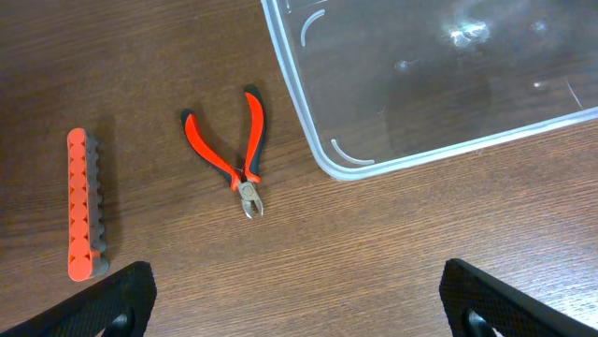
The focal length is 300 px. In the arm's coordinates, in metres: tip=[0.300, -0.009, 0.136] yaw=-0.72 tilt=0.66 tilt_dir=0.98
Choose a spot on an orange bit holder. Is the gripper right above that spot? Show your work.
Orange bit holder: at (88, 263)
Spot straight below the gripper: (316, 249)
Offset right in the image ≈ -0.171 m
Offset up in the image ≈ -0.011 m
Image right, in the arm's axes = (cos(yaw), sin(yaw)) = (cos(-0.72), sin(-0.72)) = (0.752, -0.659)
Image up, in the arm's axes = (-sin(yaw), cos(yaw)) = (0.659, 0.752)
Move = offset right × image right + offset up × image up = -0.171 × (0.752, -0.659) + (-0.011) × (0.659, 0.752) = (-0.136, 0.104) m
Goal = tip + move = (0.300, -0.009) + (-0.136, 0.104) = (0.164, 0.095) m
Length of the move = √((-0.136)² + 0.104²) = 0.171 m
Lined up (within 0.02 m)? 0.171 ≥ 0.02, so no
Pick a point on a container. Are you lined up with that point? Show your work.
Container: at (428, 80)
Spot straight below the gripper: (316, 249)
Offset right in the image ≈ 0.094 m
Offset up in the image ≈ 0.140 m
Image right, in the arm's axes = (cos(yaw), sin(yaw)) = (cos(-0.72), sin(-0.72)) = (0.752, -0.659)
Image up, in the arm's axes = (-sin(yaw), cos(yaw)) = (0.659, 0.752)
Move = offset right × image right + offset up × image up = 0.094 × (0.752, -0.659) + 0.140 × (0.659, 0.752) = (0.163, 0.043) m
Goal = tip + move = (0.300, -0.009) + (0.163, 0.043) = (0.463, 0.034) m
Length of the move = √(0.163² + 0.043²) = 0.169 m
Lined up (within 0.02 m)? 0.169 ≥ 0.02, so no
